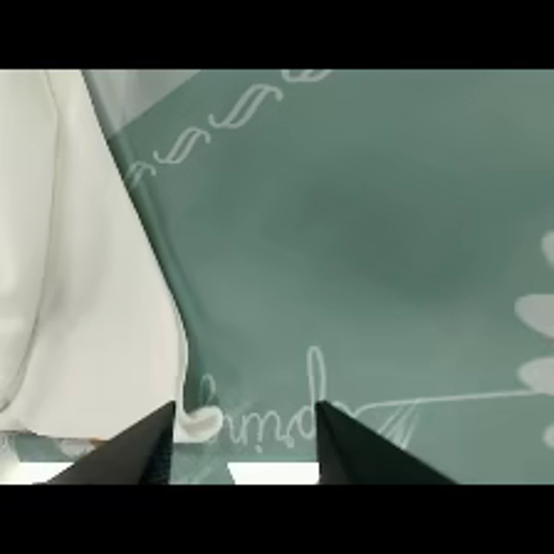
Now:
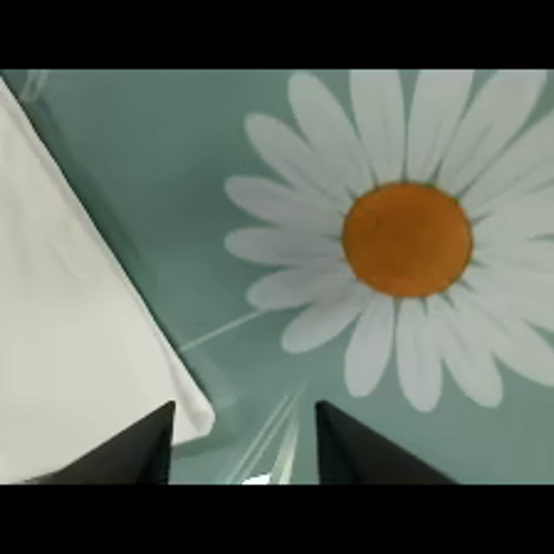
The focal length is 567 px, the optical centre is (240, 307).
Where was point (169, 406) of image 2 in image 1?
on the gripper
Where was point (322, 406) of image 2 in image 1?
on the gripper
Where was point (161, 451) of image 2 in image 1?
on the gripper
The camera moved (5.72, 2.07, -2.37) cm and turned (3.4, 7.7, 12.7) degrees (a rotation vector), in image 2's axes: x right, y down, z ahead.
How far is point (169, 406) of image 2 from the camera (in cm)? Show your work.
In image 1: it moves with the camera, so can't triangulate
Depth ≈ 18.8 cm
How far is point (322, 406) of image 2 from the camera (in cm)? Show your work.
In image 1: it moves with the camera, so can't triangulate
Depth ≈ 19.0 cm
